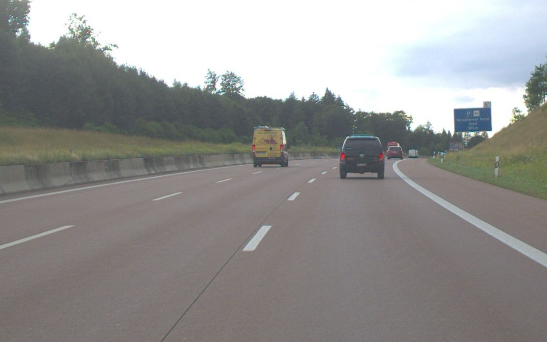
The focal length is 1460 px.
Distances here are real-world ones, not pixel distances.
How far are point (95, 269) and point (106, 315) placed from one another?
448 cm

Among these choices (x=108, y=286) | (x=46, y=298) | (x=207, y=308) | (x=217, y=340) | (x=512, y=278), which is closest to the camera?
(x=217, y=340)

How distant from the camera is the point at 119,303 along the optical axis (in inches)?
530

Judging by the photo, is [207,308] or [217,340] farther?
[207,308]

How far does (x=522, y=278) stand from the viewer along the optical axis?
1606 centimetres

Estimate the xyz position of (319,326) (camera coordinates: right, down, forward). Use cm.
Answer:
(37, 126, 1196)

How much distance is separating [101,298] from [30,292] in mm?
871

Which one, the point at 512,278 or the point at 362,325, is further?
the point at 512,278

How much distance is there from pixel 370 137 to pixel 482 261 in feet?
141

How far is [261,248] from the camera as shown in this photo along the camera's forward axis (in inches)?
802

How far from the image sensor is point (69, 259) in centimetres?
1842

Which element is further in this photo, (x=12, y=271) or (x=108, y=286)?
(x=12, y=271)

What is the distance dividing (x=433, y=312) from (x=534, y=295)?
182cm

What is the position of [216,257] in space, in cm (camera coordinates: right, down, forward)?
(-73, 111, 1872)

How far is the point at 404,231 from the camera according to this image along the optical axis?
24.4 m

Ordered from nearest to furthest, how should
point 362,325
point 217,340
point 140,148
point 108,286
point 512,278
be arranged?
point 217,340 < point 362,325 < point 108,286 < point 512,278 < point 140,148

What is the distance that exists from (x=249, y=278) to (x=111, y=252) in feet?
13.1

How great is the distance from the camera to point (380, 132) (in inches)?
2376

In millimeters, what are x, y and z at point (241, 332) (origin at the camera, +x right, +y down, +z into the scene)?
(-249, 1267, 11528)

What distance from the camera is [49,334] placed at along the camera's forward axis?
1147cm

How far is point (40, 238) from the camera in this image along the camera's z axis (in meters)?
22.2

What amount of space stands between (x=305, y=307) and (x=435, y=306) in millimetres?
1194

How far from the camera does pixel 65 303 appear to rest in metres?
13.6
